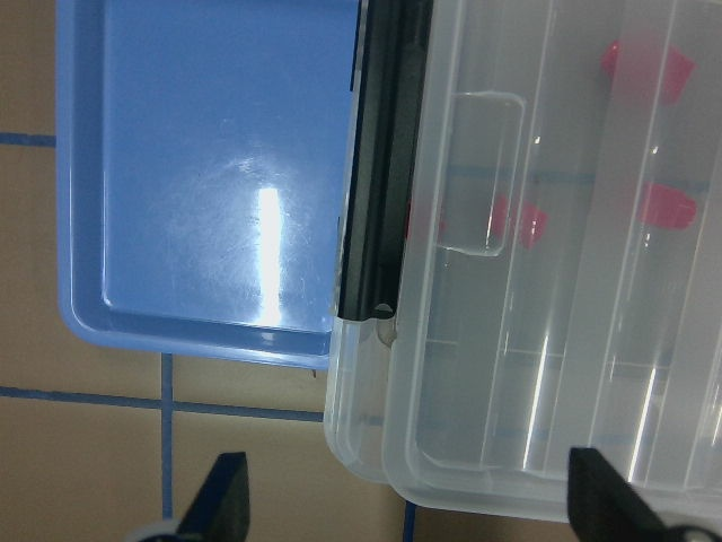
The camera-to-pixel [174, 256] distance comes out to 18.2 inches.
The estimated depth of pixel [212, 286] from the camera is 18.3 inches.
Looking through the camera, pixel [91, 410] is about 19.5 inches away.
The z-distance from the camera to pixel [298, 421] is 19.4 inches.
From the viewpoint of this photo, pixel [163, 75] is 16.9 inches away.
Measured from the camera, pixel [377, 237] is 11.1 inches away.
